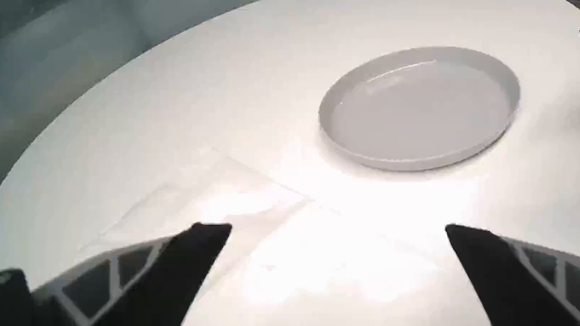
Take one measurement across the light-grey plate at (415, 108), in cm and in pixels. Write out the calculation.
Physical size ≈ 18.1 cm
Edges: (319, 117), (519, 100)
Apparent size = √((519 − 319)² + (117 − 100)²) = 201 px
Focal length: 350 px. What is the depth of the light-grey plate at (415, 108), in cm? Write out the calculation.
Depth = focal length × physical size ÷ apparent size = 350 × 18.1 ÷ 201 = 31.5 cm
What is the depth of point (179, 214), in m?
0.302
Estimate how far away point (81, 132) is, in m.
0.514
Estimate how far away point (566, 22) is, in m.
0.399
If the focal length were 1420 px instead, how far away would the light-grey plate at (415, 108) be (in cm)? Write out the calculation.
Depth = focal length × physical size ÷ apparent size = 1420 × 18.1 ÷ 201 = 127.9 cm
